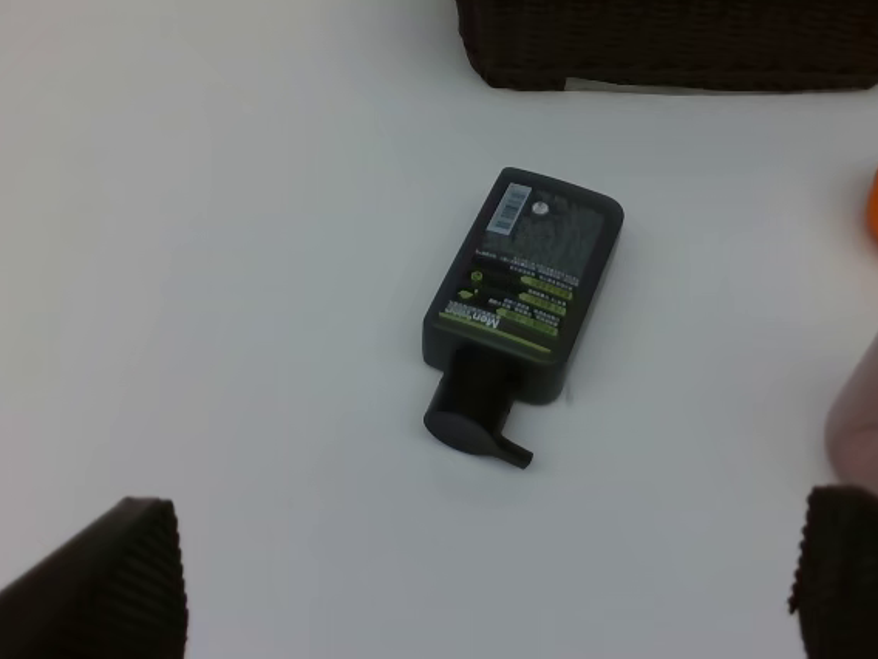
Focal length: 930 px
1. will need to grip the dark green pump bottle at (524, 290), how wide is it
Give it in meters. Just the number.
0.064
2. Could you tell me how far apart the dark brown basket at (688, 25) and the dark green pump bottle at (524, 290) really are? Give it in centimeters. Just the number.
18.1
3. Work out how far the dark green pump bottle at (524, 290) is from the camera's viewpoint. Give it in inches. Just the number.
16.4
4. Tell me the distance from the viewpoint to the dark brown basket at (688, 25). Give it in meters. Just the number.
0.491
